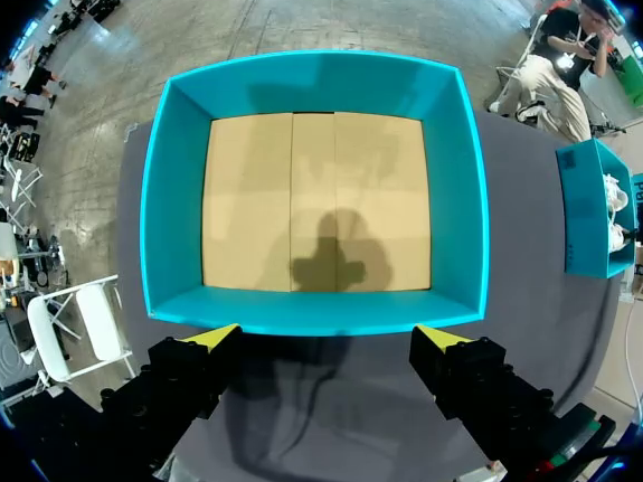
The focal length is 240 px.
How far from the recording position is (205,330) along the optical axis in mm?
345

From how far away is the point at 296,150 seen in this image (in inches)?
13.27

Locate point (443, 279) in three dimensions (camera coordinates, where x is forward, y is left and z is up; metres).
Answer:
(0.294, -0.169, -0.053)

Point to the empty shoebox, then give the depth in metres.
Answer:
(175, 188), 0.265 metres

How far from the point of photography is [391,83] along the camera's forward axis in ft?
0.810

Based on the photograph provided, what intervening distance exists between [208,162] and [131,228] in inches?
8.46

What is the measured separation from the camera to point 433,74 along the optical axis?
0.693 feet

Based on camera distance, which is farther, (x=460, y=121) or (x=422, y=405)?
(x=422, y=405)

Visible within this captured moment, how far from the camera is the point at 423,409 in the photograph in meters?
0.342

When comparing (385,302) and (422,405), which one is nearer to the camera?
(385,302)

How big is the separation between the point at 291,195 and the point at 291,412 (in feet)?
1.244

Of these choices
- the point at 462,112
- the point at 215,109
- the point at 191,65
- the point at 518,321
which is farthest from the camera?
the point at 191,65

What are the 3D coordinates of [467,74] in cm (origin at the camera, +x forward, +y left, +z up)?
(102.5, -94.2, 108.5)

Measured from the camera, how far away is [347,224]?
33.7 cm

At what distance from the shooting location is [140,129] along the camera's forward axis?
0.349 metres

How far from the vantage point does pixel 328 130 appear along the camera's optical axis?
1.100 ft

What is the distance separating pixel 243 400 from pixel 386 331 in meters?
0.331

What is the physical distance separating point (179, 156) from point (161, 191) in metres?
0.064
